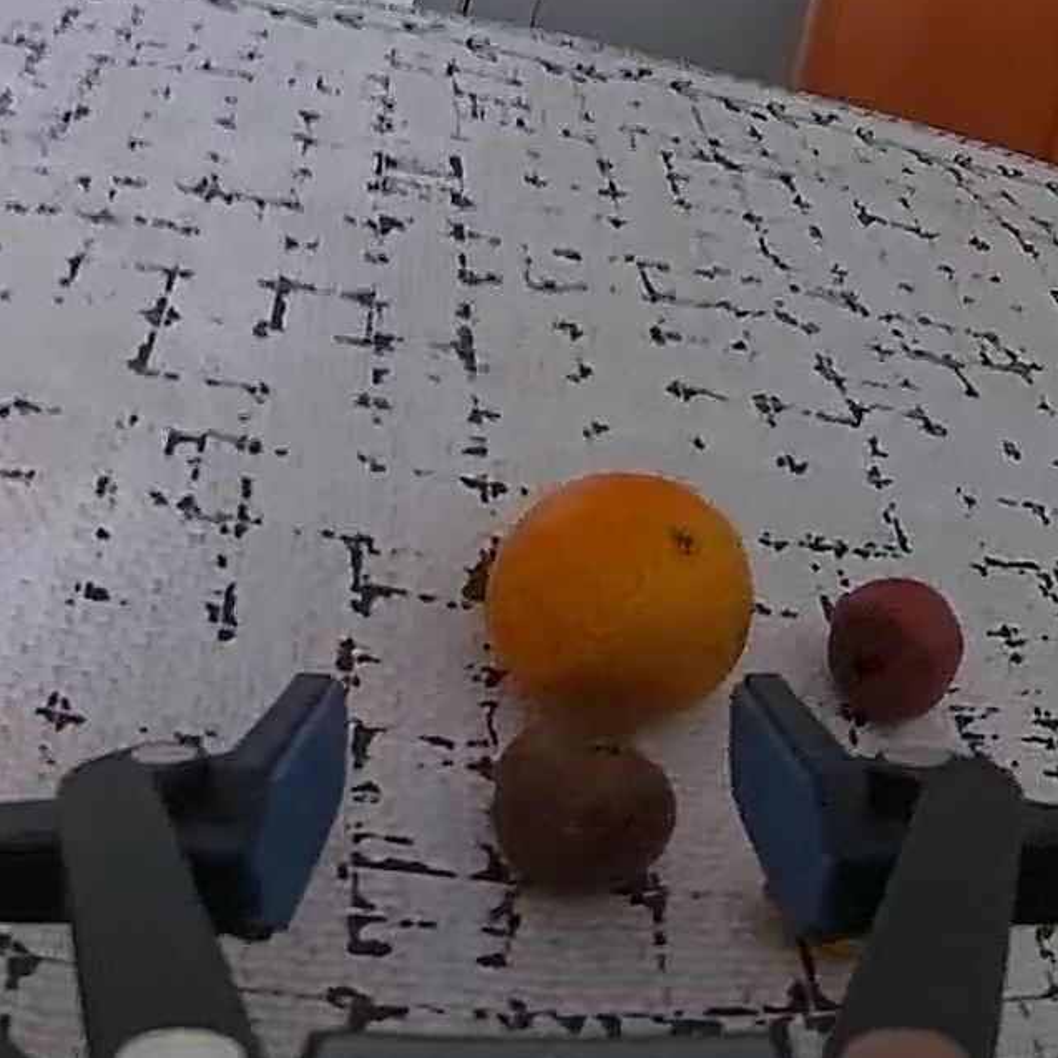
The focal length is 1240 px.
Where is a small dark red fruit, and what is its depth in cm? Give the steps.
Pixel: (892, 645)
Edge pixels: (896, 578), (896, 720)
Apparent span = 720 - 578 = 142 px
Real span ≈ 2.5 cm
Distance from the camera = focal length · real span / apparent span = 1240 · 2.5 / 142 = 21.8 cm
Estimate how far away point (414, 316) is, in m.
0.273
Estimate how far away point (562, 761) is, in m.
0.165
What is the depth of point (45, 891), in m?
0.088
